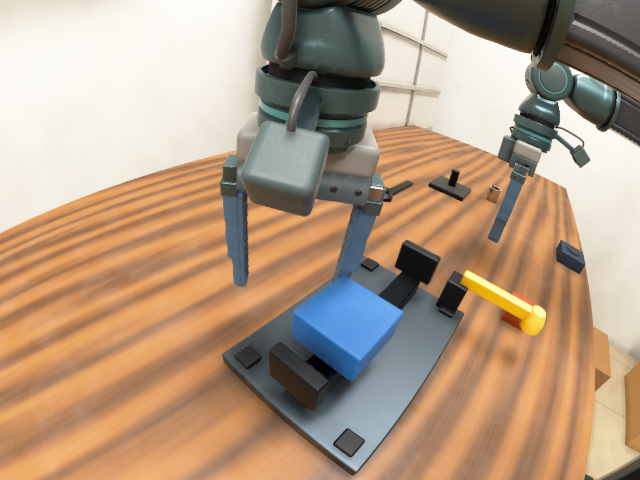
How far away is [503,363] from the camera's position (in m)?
0.268

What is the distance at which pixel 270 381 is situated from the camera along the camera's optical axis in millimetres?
223

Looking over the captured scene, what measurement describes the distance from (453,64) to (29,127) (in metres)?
2.163

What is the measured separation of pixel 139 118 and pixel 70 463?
4.124ft

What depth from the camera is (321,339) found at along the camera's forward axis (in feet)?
0.638

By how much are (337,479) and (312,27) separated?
278 mm

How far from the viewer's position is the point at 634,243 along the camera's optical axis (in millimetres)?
1068

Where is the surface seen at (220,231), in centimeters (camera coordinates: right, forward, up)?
(-14.5, 41.6, 1.2)

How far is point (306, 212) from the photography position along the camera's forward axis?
102 mm

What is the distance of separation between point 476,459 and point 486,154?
1.237 m

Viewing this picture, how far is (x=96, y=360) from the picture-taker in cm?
21.4

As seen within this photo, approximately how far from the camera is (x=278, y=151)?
0.089 meters

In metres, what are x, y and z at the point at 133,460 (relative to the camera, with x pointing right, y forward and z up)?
(-0.143, 0.152, -0.169)

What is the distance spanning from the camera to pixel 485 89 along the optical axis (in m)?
1.432

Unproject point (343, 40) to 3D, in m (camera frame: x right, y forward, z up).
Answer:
(0.010, 0.108, 0.086)

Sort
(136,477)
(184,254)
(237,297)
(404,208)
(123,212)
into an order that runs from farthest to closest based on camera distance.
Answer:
(404,208) > (123,212) > (184,254) > (237,297) > (136,477)

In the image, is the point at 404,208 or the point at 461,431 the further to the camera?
the point at 404,208

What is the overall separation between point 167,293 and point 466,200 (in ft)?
2.057

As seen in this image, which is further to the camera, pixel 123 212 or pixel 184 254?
pixel 123 212

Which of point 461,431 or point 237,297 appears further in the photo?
point 237,297

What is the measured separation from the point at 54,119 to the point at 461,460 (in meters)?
1.382

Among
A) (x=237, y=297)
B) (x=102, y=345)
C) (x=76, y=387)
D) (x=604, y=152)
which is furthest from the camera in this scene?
(x=604, y=152)

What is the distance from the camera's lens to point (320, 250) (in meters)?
0.407
